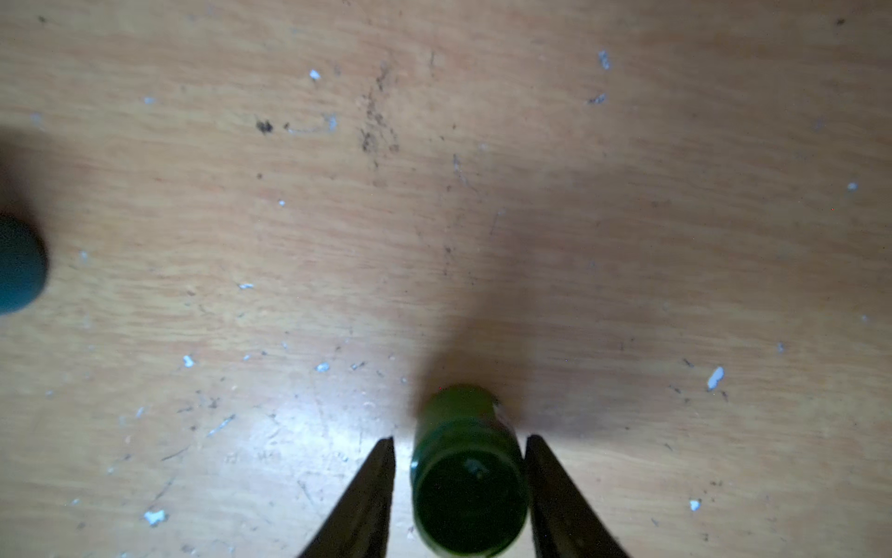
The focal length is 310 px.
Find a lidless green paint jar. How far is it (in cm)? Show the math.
Pixel: (468, 477)
Edges: (410, 475), (523, 467)
Apparent size = sqrt((523 - 410)^2 + (475 - 467)^2) = 113 px
True size: about 2.9 cm
Depth = focal length * true size / apparent size = 310 * 2.9 / 113 = 8.0 cm
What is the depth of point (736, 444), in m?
0.113
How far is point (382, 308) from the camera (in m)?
0.107
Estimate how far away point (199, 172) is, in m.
0.102
